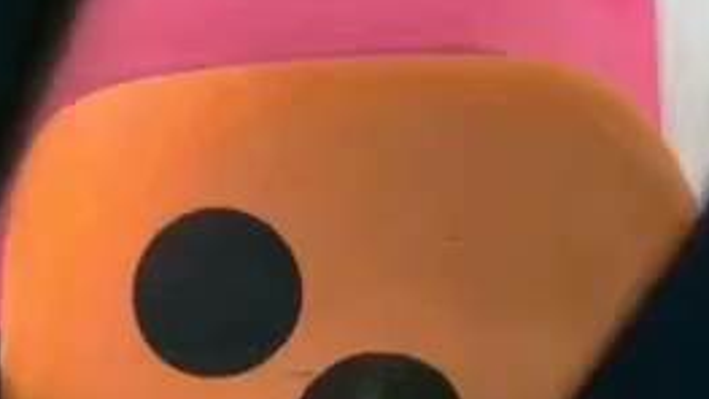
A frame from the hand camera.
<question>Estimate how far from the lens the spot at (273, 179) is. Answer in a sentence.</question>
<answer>The spot at (273, 179) sits about 9.1 cm away.</answer>
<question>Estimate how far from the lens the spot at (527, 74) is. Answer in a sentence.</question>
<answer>The spot at (527, 74) sits about 9.3 cm away.</answer>
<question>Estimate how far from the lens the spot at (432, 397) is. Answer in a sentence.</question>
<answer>The spot at (432, 397) sits about 9.2 cm away.</answer>
